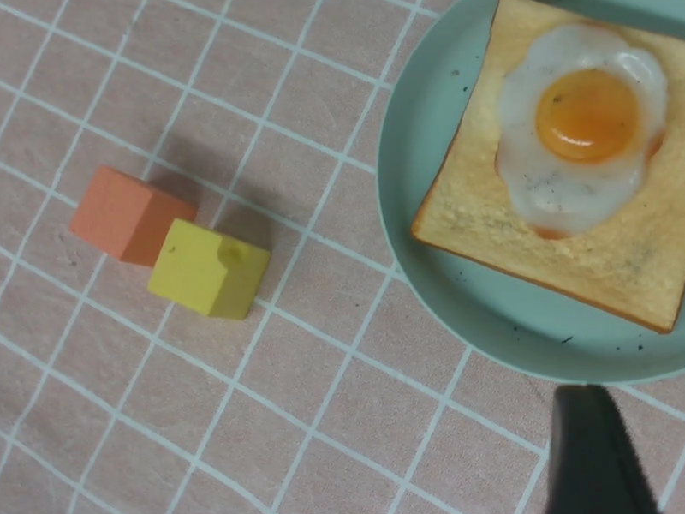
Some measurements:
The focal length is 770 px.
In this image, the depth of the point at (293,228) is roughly 384 millimetres.
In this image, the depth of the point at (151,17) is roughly 437 millimetres.
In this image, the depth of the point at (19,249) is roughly 446 millimetres.
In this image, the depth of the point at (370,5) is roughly 387 millimetres.
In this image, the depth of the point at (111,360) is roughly 411 millimetres.
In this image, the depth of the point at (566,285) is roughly 311 millimetres.
